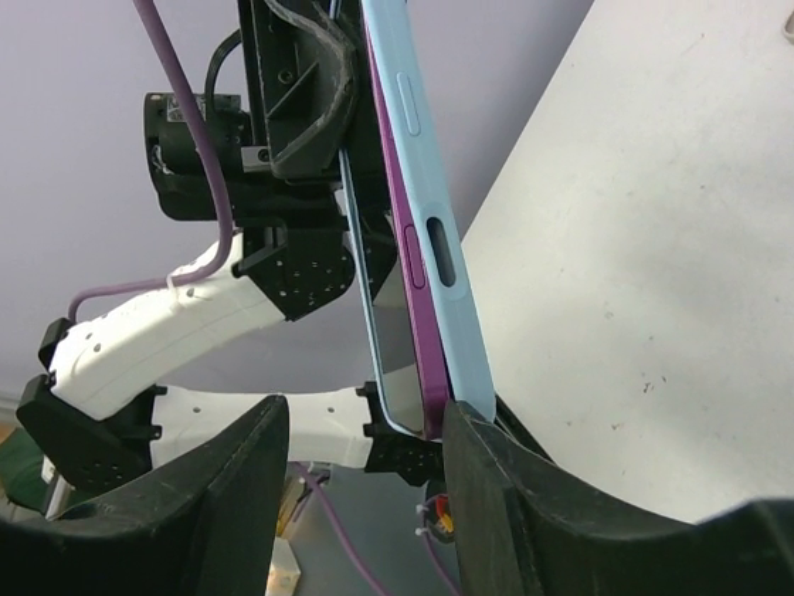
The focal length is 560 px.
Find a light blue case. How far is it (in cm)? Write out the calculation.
Location: (387, 21)
Edges: (412, 213), (450, 204)
Span in the image = √((450 − 412)² + (213 − 204)²) = 39 px
Real span ≈ 1.1 cm
Distance = focal length × real span / span in the image = 560 × 1.1 / 39 = 15.8 cm
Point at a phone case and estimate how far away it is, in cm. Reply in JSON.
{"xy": [426, 332], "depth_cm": 15.2}
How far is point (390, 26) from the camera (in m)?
0.158
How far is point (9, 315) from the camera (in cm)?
66.5
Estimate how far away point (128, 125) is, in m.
0.604
